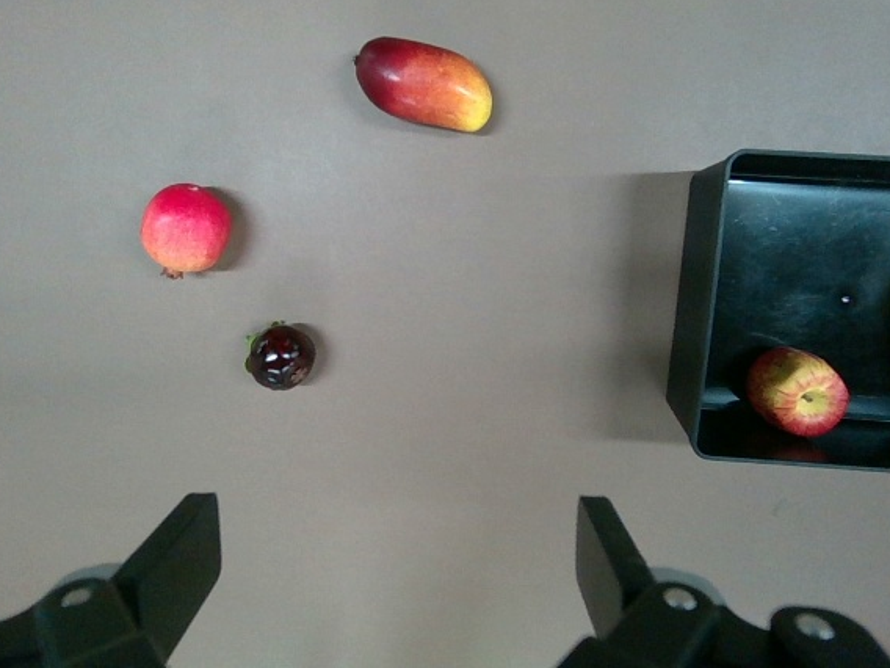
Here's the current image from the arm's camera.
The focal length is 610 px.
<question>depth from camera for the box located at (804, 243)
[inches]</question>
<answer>21 inches.</answer>
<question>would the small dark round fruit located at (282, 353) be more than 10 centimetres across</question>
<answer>No.</answer>
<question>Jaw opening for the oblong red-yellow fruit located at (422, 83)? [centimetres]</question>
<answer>6 centimetres.</answer>
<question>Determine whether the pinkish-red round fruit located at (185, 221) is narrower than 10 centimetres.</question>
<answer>Yes.</answer>
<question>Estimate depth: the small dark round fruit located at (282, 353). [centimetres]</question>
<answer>55 centimetres.</answer>
